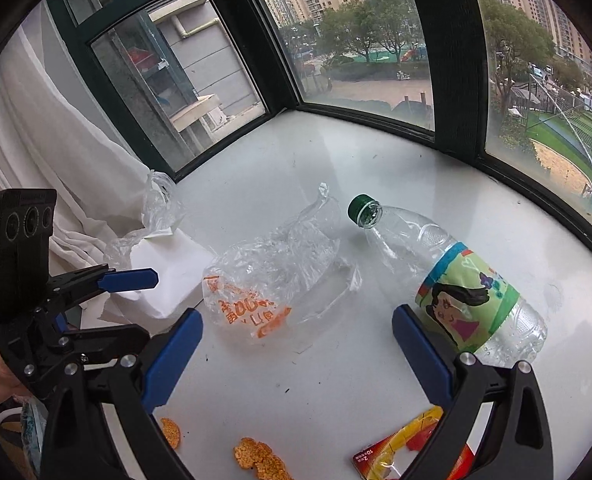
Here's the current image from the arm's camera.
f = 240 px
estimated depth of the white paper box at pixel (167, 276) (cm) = 25
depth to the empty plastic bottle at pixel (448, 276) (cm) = 13
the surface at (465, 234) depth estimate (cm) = 21
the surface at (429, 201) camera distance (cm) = 25
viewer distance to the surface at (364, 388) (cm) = 16
